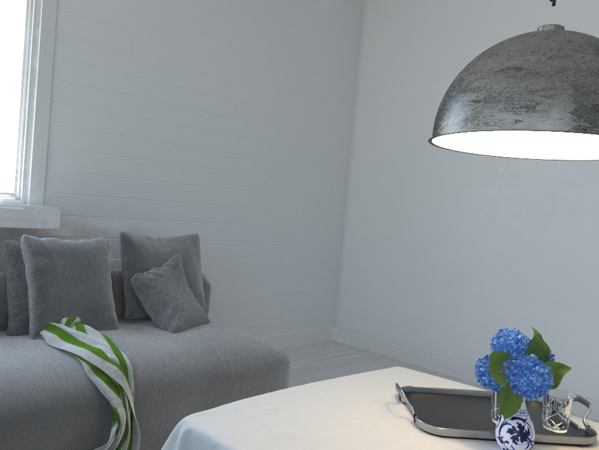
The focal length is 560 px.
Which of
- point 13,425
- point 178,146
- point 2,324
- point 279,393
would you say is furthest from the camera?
point 178,146

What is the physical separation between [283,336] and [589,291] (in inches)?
105

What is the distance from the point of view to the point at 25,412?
238 cm

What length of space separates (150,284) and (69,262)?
53cm

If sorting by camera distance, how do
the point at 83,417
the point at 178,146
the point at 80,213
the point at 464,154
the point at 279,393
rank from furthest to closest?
the point at 464,154
the point at 178,146
the point at 80,213
the point at 83,417
the point at 279,393

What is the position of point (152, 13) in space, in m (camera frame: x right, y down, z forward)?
(-1.08, -1.55, 4.14)

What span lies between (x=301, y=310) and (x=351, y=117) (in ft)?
6.72

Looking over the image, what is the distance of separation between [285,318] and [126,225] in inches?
75.6

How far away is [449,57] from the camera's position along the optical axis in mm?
5069

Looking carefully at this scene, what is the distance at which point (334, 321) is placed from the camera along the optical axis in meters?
5.91

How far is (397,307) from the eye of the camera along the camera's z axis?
17.6 feet

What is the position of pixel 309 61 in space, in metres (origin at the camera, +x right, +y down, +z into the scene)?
(0.09, -1.55, 5.33)

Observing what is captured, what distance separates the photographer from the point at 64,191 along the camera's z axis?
379 centimetres

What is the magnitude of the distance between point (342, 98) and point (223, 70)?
151cm

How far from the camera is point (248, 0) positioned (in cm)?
476

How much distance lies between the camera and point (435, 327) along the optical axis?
5.06 metres

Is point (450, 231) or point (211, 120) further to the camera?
point (450, 231)

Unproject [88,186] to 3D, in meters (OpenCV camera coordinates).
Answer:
(-1.46, -0.27, 3.91)

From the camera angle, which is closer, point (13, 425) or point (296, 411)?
point (296, 411)

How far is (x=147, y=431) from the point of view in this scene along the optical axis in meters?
2.80

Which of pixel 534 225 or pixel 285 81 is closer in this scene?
pixel 534 225

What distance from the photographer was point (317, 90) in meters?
5.44

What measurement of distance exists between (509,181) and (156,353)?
10.4 feet
